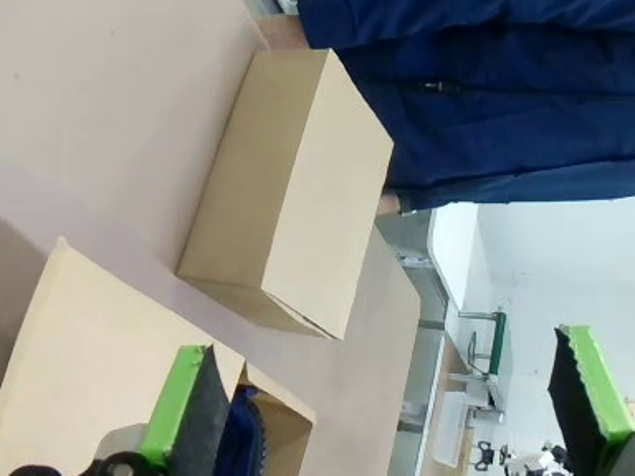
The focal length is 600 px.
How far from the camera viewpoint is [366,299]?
0.98 metres

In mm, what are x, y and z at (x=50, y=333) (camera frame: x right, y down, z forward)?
(-150, 55, 313)

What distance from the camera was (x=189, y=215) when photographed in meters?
0.52

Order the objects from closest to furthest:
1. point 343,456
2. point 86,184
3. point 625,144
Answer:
point 86,184, point 625,144, point 343,456

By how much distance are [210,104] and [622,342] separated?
3.77m

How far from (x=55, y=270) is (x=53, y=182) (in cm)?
8.7

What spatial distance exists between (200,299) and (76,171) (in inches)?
7.76

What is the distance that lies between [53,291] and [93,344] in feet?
0.14

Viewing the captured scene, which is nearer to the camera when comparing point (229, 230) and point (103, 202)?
point (103, 202)

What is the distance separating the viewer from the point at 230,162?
53.3cm

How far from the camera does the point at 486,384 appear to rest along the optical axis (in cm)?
240.2

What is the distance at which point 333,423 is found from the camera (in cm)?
89.5

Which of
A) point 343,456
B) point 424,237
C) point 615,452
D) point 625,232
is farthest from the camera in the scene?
point 625,232

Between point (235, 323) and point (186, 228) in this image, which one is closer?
point (186, 228)

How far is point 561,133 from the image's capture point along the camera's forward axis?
31.31 inches

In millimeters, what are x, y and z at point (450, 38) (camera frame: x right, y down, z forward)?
(181, -274, 780)

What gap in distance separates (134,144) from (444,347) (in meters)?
1.97

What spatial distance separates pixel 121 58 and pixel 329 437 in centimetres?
65.5

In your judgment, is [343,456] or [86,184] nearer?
[86,184]

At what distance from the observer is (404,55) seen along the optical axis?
805 millimetres

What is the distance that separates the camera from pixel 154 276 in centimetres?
48.9

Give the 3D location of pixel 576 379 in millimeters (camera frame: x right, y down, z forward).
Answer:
(56, 32, 122)

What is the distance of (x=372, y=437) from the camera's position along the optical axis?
3.554 ft
